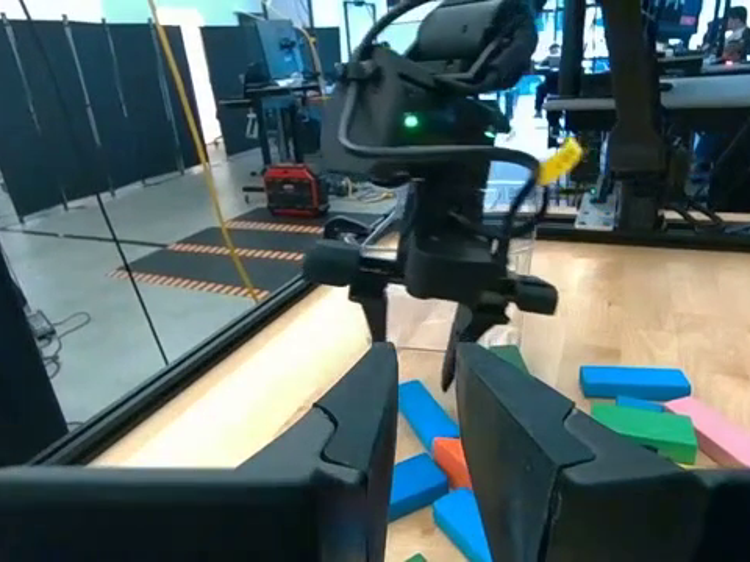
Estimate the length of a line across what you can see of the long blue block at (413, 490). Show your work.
Real size ≈ 2.9 cm
Endpoints: (402, 463), (421, 507)
Apparent size = √((421 − 402)² + (507 − 463)²) = 48 px
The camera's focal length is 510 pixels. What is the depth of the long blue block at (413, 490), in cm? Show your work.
Distance from the camera = focal length × real size / apparent size = 510 × 2.9 / 48 = 30.8 cm
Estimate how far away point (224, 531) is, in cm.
3.6
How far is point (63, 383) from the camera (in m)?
2.050
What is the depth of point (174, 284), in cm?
289.4
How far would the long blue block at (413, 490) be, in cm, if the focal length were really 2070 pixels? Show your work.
Distance from the camera = focal length × real size / apparent size = 2070 × 2.9 / 48 = 125.1 cm
